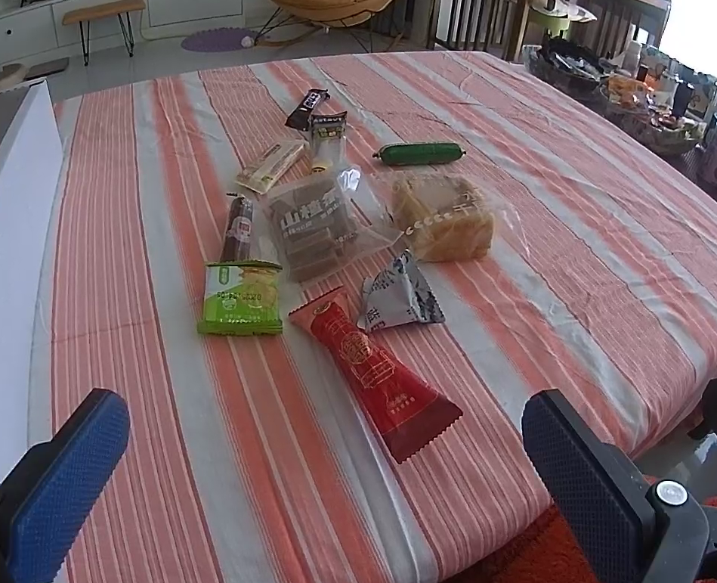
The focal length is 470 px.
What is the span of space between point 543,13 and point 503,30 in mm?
293

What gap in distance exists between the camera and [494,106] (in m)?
0.643

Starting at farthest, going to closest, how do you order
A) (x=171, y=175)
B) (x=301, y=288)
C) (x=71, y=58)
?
(x=71, y=58), (x=171, y=175), (x=301, y=288)

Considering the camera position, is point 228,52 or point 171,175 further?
point 228,52

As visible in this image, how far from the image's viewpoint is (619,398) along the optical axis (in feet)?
0.972

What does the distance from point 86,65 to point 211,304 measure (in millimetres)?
2566

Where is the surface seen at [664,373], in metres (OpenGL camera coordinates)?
(0.247, -0.070, -0.313)

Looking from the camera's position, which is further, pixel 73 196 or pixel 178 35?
pixel 178 35

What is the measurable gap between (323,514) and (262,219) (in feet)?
0.841

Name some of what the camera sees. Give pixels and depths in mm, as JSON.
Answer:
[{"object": "striped tablecloth", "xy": [580, 208], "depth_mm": 466}, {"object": "long red packet", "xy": [373, 372], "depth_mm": 259}, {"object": "green sausage", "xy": [421, 153], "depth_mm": 475}, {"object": "wrapped yellow cake", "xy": [439, 216], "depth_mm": 346}, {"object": "grey triangular packet", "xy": [398, 300], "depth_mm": 310}, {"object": "green packet", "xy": [240, 298], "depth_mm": 312}]

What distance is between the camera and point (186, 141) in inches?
19.19

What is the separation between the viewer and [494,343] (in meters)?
0.325

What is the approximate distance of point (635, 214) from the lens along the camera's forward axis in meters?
0.472

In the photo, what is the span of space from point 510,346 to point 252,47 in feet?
7.227

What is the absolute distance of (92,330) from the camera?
11.57 inches

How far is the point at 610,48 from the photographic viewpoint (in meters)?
2.557

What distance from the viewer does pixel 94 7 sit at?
6.474ft

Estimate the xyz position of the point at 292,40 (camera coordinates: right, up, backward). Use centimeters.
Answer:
(-34.8, 138.7, -229.4)
